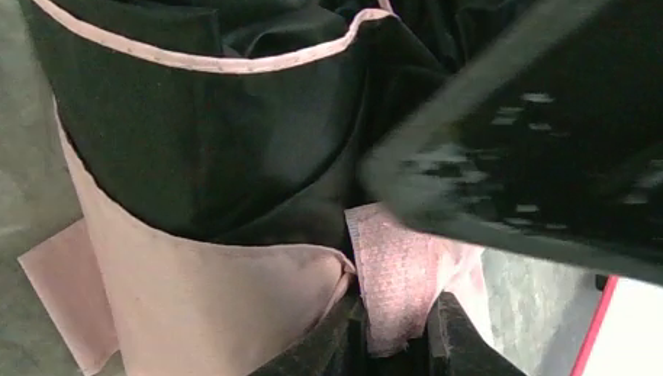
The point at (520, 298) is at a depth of 33.0 cm.
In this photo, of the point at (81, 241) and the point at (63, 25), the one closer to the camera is the point at (63, 25).
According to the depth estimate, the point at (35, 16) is 9.9 cm from the camera.
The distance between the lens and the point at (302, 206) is 11.0 cm.
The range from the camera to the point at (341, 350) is 10.1 cm.
